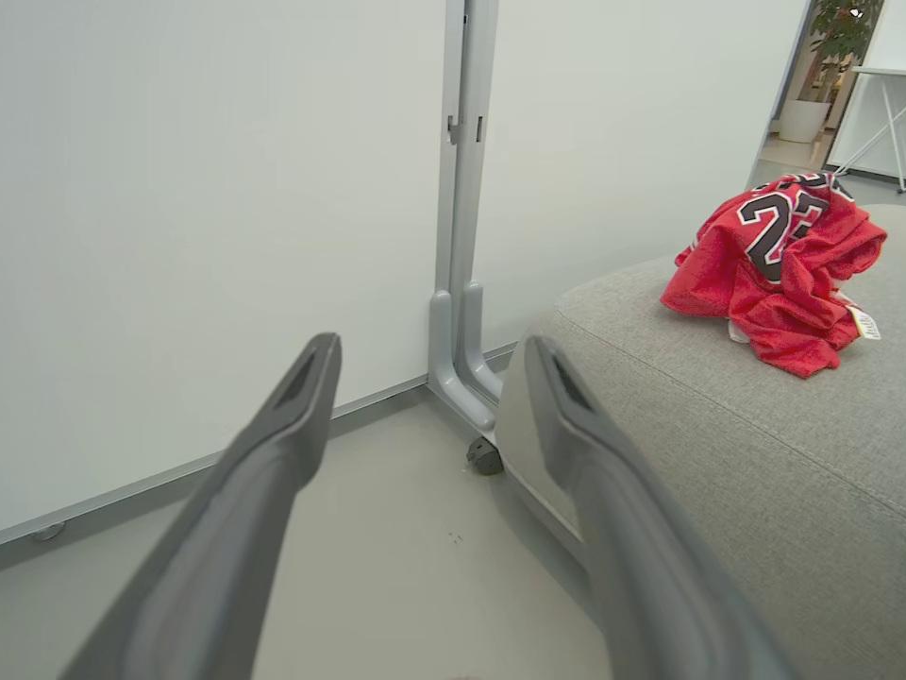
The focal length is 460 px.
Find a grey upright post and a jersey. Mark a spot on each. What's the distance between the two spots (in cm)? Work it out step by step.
Grey upright post: at (461, 189), depth ≈ 68.9 cm
Jersey: at (777, 275), depth ≈ 38.2 cm
Gap across the image ≈ 28.7 cm
Depth gap = 68.9 − 38.2 = 30.7 cm
Total distance = √(gap across the image² + depth gap²) = √(28.7² + 30.7²) = 42.0 cm
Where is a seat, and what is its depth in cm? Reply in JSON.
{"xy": [758, 471], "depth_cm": 33.9}
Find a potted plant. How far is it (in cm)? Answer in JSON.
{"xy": [838, 38], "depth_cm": 360.5}
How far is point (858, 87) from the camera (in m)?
2.903
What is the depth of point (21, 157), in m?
0.394
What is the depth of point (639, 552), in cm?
6.1
